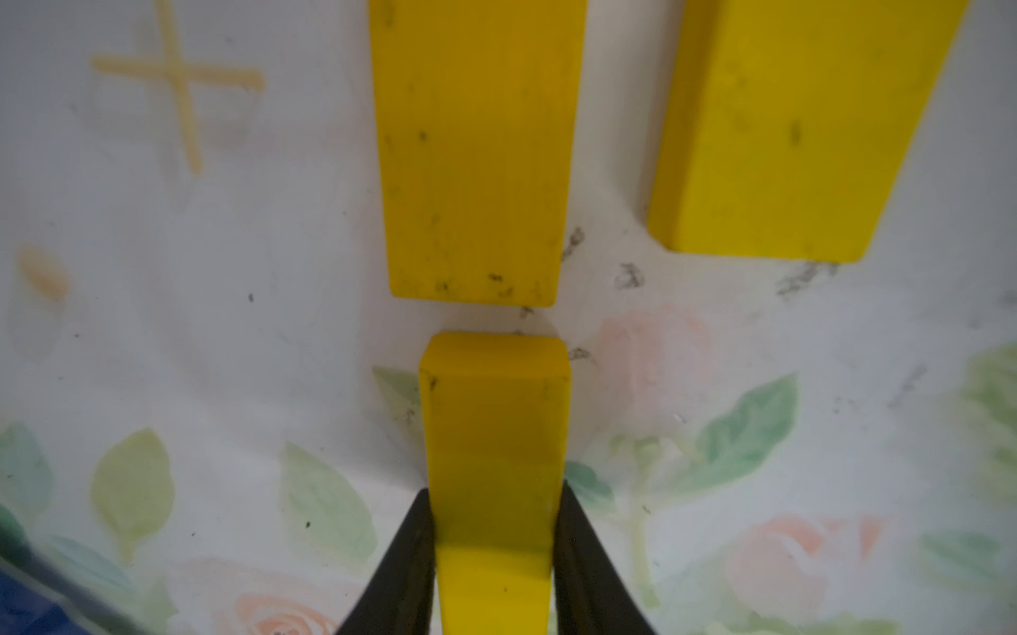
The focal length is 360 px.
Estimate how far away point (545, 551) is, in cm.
8.3
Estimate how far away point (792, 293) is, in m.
0.07
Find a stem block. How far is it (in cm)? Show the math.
Position in the image: (472, 149)
Edges: (378, 153), (571, 153)
Apparent span = 571 − 378 = 193 px
True span ≈ 2.9 cm
Depth = focal length × true span / apparent span = 360 × 2.9 / 193 = 5.4 cm
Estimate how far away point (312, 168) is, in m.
0.07
